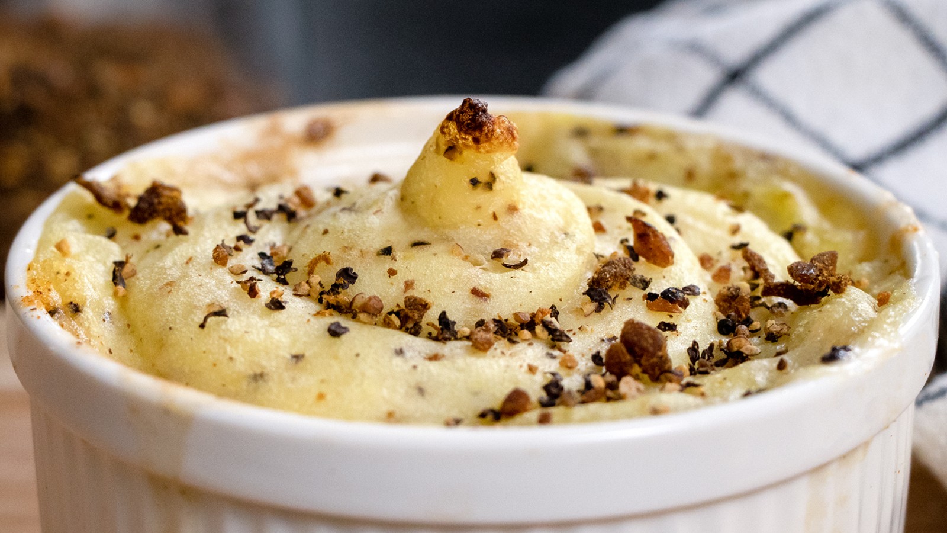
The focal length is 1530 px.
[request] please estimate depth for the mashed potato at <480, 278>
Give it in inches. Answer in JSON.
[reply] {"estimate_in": 5.8}
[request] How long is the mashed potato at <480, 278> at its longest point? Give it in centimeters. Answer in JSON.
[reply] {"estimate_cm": 8.5}
